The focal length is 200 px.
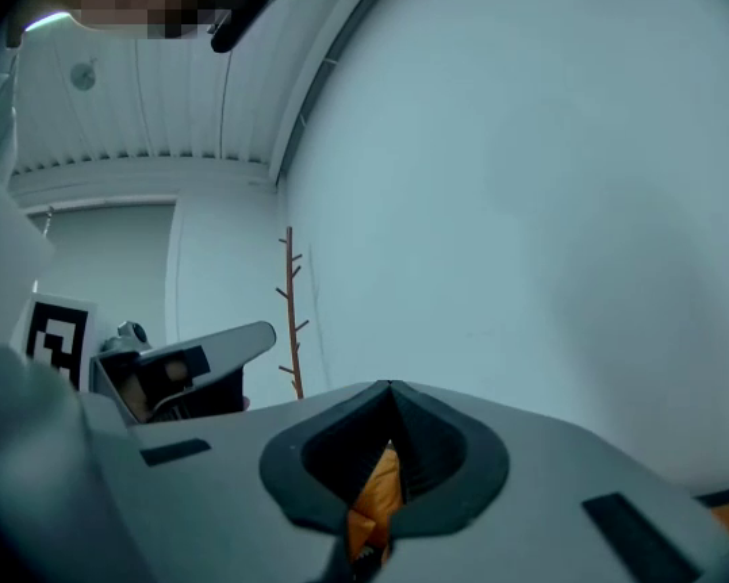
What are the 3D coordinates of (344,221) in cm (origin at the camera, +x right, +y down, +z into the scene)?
(-9.5, -31.5, 89.5)

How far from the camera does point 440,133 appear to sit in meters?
0.422

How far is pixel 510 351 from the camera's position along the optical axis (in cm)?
33.0

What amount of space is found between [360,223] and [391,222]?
193mm

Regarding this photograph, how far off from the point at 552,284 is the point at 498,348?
16.2 centimetres

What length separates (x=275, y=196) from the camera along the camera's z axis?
2106 millimetres

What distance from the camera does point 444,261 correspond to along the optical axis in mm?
458

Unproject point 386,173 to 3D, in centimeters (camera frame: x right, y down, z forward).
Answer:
(6.6, -39.4, 62.2)

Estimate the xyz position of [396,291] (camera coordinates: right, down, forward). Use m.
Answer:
(0.098, 0.001, 0.617)

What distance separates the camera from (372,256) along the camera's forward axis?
28.29 inches

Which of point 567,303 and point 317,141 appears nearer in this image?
point 567,303

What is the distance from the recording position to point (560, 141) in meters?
0.205

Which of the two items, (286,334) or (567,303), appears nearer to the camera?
(567,303)

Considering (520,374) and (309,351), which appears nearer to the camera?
(520,374)

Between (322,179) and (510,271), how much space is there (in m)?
1.135

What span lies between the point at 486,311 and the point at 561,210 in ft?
0.779

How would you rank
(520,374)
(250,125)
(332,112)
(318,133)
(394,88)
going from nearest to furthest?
(520,374) → (394,88) → (332,112) → (318,133) → (250,125)

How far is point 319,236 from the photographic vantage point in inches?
45.50

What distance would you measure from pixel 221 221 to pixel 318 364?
1.619m

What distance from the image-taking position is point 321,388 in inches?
51.18

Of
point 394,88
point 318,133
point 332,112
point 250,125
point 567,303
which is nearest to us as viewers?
point 567,303

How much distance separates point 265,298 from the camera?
1726 millimetres
